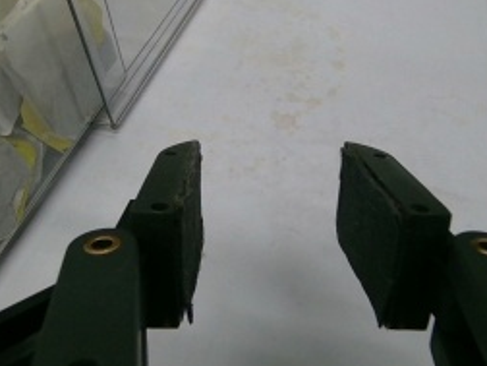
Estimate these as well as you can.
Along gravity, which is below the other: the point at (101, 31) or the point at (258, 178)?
the point at (258, 178)
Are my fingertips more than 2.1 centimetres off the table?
yep
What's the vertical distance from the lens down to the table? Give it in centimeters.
13.3 centimetres
